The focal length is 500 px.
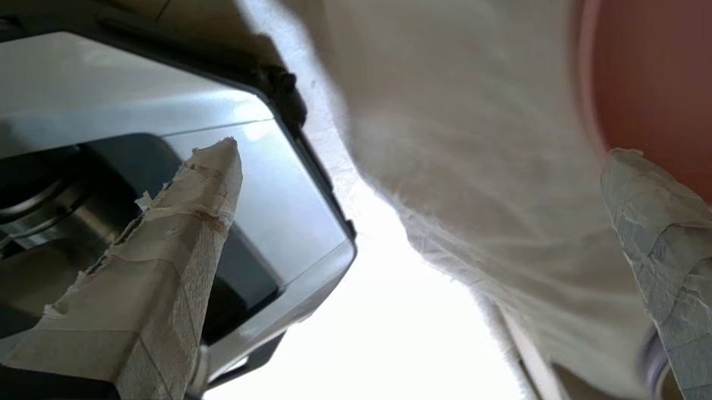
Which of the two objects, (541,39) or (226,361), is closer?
(541,39)

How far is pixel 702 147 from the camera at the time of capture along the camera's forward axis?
0.207 meters

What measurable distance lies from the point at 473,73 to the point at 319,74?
0.498 m

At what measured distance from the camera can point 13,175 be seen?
0.454 meters

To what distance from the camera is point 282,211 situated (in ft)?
1.630

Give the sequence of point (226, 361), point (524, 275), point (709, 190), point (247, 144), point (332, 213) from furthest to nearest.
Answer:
point (226, 361) > point (332, 213) > point (247, 144) > point (524, 275) > point (709, 190)

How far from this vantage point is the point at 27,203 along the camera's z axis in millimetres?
480

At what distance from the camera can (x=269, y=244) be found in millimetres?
523

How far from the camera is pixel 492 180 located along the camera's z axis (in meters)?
0.254

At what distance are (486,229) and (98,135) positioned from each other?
0.312m

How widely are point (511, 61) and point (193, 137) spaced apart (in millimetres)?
312

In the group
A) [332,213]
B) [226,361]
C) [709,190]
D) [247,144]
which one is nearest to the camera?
[709,190]

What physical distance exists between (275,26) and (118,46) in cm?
28.1

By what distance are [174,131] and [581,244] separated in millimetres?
324

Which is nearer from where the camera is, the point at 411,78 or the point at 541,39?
the point at 541,39

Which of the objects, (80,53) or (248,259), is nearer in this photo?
(80,53)

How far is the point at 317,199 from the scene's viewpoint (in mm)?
500

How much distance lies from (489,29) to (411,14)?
0.127 feet

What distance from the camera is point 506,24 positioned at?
16.8 cm

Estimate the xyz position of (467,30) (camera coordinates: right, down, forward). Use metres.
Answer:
(0.042, -0.064, 0.180)

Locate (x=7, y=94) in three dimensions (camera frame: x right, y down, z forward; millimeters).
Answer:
(-256, -78, 373)

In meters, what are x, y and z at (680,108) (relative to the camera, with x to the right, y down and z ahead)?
(0.133, -0.038, 0.192)

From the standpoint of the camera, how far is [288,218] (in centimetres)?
50.5
